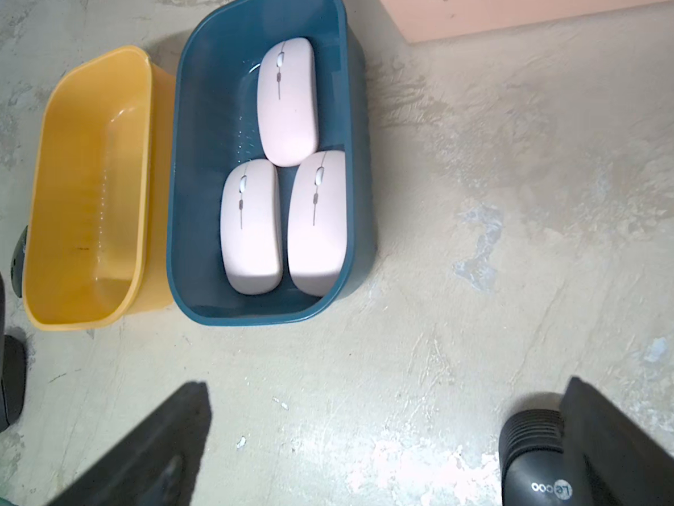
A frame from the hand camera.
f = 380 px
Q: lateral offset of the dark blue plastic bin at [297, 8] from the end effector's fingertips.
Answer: Left by 7.6 centimeters.
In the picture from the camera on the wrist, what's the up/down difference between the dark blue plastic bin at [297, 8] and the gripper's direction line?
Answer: Up by 7.6 centimeters.
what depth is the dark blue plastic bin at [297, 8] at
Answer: 32.6 centimeters.
